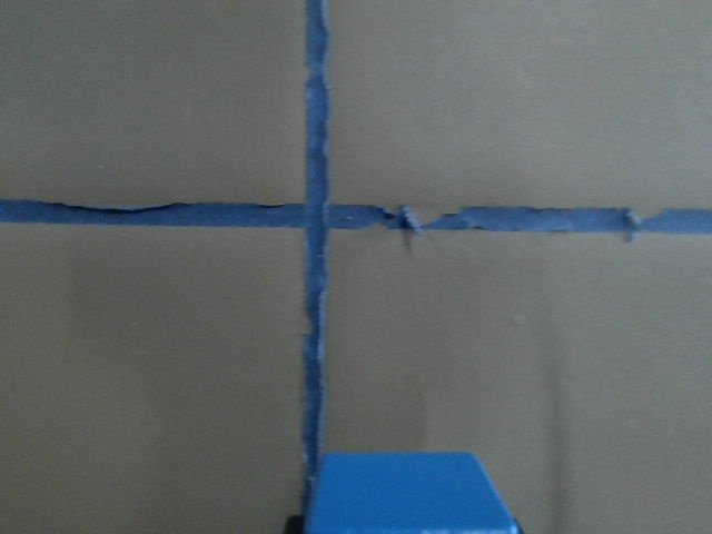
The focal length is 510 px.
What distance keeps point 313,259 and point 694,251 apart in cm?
15.3

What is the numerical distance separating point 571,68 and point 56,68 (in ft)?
0.708

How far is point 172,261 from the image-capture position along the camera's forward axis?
0.697 feet

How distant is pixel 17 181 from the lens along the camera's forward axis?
217 millimetres

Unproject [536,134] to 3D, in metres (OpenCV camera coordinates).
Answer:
(0.073, -0.053, 0.209)

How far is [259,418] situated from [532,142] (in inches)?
6.19

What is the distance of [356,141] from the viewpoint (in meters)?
0.212

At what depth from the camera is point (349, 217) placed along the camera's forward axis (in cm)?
21.0

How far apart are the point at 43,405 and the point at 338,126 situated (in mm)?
168

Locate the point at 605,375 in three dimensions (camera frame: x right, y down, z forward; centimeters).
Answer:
(9.8, 4.4, 20.4)

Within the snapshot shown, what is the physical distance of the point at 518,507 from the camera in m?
0.203

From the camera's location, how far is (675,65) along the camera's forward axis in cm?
20.8

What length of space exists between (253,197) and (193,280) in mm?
42

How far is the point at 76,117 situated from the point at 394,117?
0.134 m

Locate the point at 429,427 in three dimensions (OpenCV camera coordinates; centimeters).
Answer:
(2.9, 6.5, 20.5)

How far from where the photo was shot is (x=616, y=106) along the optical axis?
208mm

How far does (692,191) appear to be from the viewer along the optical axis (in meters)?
0.206

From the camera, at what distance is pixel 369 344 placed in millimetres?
208
